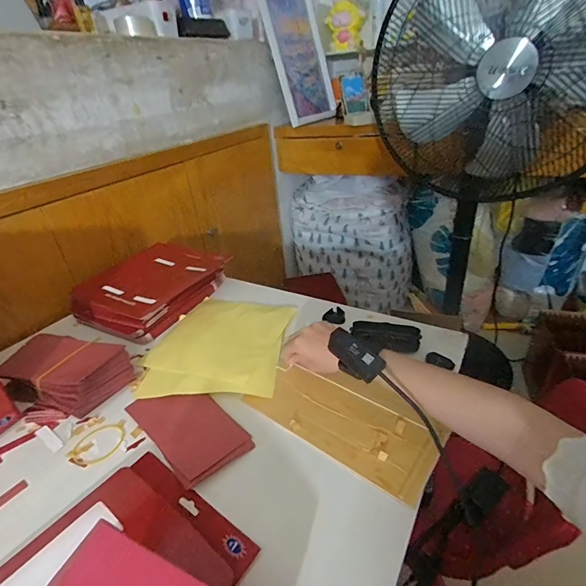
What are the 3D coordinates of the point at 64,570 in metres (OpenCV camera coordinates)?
(-0.170, 0.206, 0.269)

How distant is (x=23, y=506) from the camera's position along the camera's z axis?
416 millimetres

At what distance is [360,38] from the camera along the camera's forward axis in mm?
1500

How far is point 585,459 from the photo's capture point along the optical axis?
0.298m

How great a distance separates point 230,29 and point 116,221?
76.5cm

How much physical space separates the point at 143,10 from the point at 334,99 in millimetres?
807

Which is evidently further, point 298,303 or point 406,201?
point 406,201

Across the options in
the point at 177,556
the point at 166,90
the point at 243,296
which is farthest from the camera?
the point at 166,90

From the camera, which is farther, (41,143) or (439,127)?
(439,127)

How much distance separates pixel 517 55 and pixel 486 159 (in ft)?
0.630

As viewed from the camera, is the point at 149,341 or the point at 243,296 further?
the point at 243,296

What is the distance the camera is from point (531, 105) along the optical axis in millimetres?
696

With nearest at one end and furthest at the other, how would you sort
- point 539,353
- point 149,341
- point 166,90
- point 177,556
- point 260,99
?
point 177,556 → point 149,341 → point 166,90 → point 539,353 → point 260,99

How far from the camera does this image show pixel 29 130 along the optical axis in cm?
69.1

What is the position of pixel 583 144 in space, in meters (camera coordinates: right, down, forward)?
(0.561, -0.288, 0.701)

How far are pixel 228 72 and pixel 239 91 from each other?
0.281ft

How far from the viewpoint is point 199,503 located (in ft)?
1.323

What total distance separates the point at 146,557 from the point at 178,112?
3.314 ft

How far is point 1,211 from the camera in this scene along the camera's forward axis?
2.144ft

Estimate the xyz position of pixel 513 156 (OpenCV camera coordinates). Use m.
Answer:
(0.464, -0.287, 0.764)

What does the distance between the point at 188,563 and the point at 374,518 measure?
0.186 m

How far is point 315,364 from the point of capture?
0.509 meters

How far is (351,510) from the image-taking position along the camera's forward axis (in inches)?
15.15
